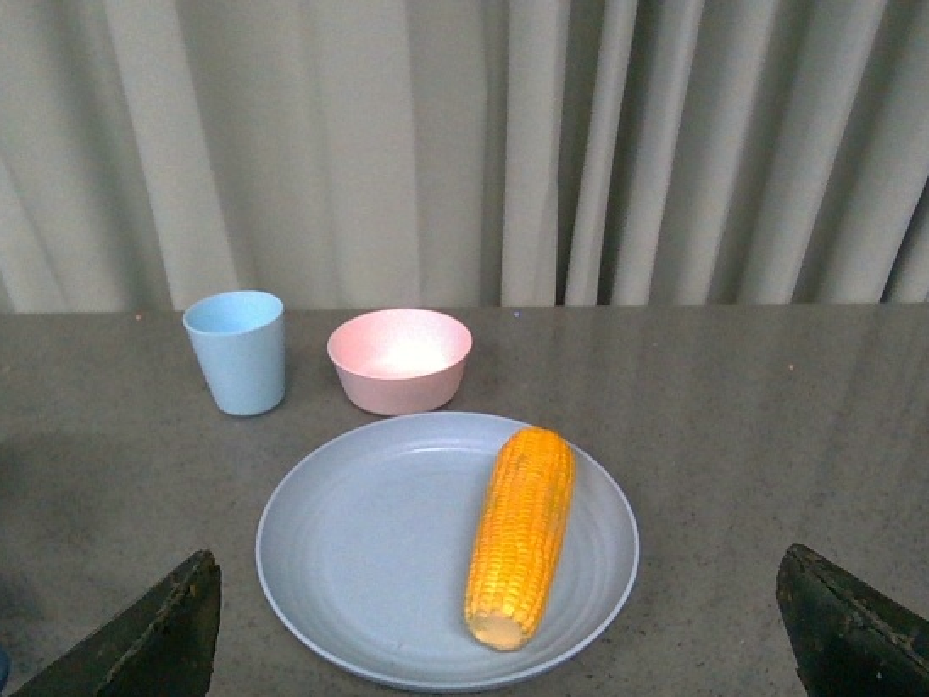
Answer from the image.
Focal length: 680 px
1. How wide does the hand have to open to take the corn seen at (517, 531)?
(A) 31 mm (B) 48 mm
B
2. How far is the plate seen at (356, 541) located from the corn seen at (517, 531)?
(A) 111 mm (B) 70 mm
A
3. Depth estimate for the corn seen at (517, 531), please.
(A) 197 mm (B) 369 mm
B
